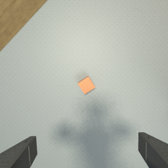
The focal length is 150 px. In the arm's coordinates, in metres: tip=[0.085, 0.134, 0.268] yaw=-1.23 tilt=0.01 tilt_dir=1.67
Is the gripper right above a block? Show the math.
Block: pixel (86, 85)
Going straight down, the gripper lands at: (86, 90)
Offset right in the picture ≈ -0.001 m
Offset up in the picture ≈ 0.016 m
Picture right, in the arm's axes = (cos(yaw), sin(yaw)) = (cos(-1.23), sin(-1.23)) = (0.334, -0.942)
Picture up, in the arm's axes = (-sin(yaw), cos(yaw)) = (0.942, 0.334)
Move = offset right × picture right + offset up × picture up = -0.001 × (0.334, -0.942) + 0.016 × (0.942, 0.334) = (0.015, 0.006) m
New position = tip + move = (0.085, 0.134) + (0.015, 0.006) = (0.100, 0.140) m
Length of the move = √(0.015² + 0.006²) = 0.016 m
Lined up (within 0.02 m)? 0.016 < 0.02, so yes
